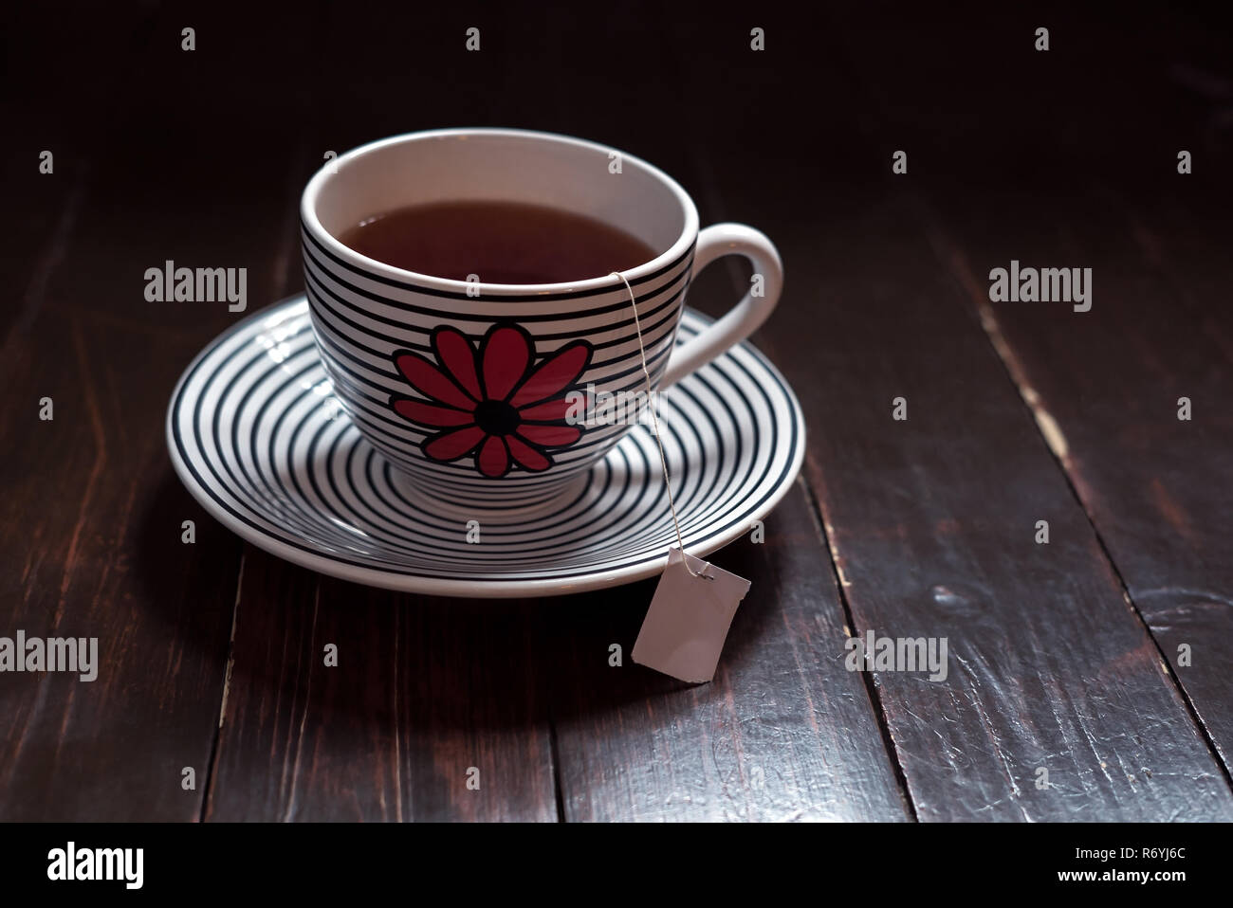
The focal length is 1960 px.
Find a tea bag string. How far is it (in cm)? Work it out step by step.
Location: (657, 434)
Endpoints: (617, 271), (694, 576)
Apparent size = √((694 − 617)² + (576 − 271)²) = 315 px
Actual size ≈ 7.3 cm
Depth = focal length × actual size ÷ apparent size = 1960 × 7.3 ÷ 315 = 45.4 cm
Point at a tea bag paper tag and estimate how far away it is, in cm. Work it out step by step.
Location: (689, 619)
Endpoints: (666, 674), (710, 564)
Apparent size = √((710 − 666)² + (674 − 564)²) = 118 px
Actual size ≈ 2.6 cm
Depth = focal length × actual size ÷ apparent size = 1960 × 2.6 ÷ 118 = 43.2 cm
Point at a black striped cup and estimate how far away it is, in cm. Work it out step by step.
Location: (497, 340)
Endpoints: (316, 329), (778, 288)
Apparent size = √((778 − 316)² + (329 − 288)²) = 464 px
Actual size ≈ 10.6 cm
Depth = focal length × actual size ÷ apparent size = 1960 × 10.6 ÷ 464 = 44.8 cm
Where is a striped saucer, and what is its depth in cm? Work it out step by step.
Location: (428, 547)
Endpoints: (172, 459), (783, 493)
Apparent size = √((783 − 172)² + (493 − 459)²) = 612 px
Actual size ≈ 14.7 cm
Depth = focal length × actual size ÷ apparent size = 1960 × 14.7 ÷ 612 = 47.1 cm
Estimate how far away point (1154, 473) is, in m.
0.52
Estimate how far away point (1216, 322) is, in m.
0.59
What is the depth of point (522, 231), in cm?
48.8
